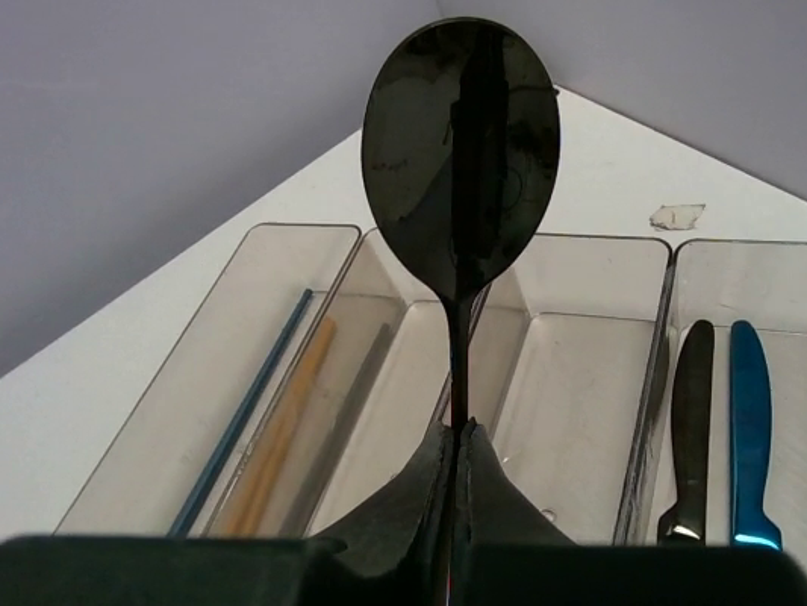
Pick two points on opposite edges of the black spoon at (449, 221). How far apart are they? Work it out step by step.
True size: about 3.4 cm
Opposite edges: (370, 204), (528, 239)
Apparent size = sqrt((528 - 370)^2 + (239 - 204)^2) = 162 px
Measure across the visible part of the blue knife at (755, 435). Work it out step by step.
True size: about 1.7 cm
Opposite edges: (730, 436), (771, 435)
Apparent size = sqrt((771 - 730)^2 + (436 - 435)^2) = 41 px
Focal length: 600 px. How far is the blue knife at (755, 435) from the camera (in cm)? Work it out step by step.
Depth = focal length * true size / apparent size = 600 * 1.7 / 41 = 24.9 cm
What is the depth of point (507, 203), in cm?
12.3
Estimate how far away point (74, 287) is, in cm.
45.4
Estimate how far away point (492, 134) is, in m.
0.115
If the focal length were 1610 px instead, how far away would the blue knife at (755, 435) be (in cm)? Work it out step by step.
Depth = focal length * true size / apparent size = 1610 * 1.7 / 41 = 66.8 cm
